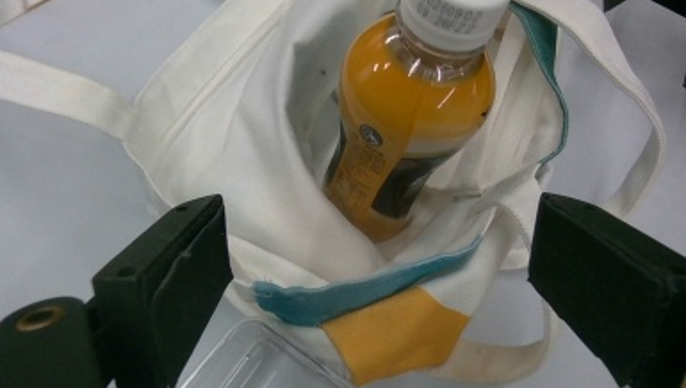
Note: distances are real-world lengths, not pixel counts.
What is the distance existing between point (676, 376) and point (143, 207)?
9.75 inches

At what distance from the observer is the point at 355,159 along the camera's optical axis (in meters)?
0.17

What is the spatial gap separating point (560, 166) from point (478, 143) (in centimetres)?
10.9

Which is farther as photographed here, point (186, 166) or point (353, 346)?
point (186, 166)

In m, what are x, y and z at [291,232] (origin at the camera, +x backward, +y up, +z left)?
(-0.174, -0.017, 0.023)

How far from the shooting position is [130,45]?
285 mm

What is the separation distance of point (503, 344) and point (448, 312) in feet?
0.32

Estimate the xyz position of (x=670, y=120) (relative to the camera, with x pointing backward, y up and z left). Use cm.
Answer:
(-32.1, 6.2, -27.5)

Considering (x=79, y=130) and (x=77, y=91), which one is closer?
(x=77, y=91)

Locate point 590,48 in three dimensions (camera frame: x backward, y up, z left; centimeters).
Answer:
(-19.3, 7.3, -12.5)

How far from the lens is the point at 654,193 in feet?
0.95

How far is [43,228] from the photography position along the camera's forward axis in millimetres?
222

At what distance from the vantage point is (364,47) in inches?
5.34

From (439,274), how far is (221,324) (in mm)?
129

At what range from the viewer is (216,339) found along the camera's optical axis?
0.692 feet

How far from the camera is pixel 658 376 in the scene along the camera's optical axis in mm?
68

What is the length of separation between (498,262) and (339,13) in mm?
147

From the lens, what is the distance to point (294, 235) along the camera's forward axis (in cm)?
17.4

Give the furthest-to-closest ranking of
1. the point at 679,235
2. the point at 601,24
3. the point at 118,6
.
the point at 118,6, the point at 679,235, the point at 601,24

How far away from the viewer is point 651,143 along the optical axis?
0.20 metres

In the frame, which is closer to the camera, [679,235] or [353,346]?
[353,346]

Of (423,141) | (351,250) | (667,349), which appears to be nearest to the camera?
(667,349)

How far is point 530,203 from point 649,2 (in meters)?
0.38
